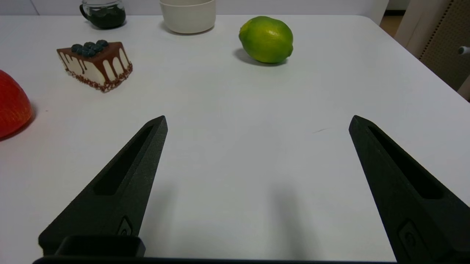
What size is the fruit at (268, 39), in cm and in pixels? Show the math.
Real span ≈ 8.1 cm
Edge pixels: (239, 39), (292, 39)
Apparent span = 292 − 239 = 53 px
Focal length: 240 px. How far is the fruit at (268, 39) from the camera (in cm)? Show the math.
Distance from the camera = focal length × real span ÷ apparent span = 240 × 8.1 ÷ 53 = 36.7 cm
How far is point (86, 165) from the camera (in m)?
0.229
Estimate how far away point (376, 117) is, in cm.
28.7
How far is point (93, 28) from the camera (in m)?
0.536
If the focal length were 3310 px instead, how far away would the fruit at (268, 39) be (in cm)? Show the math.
Distance from the camera = focal length × real span ÷ apparent span = 3310 × 8.1 ÷ 53 = 505.9 cm
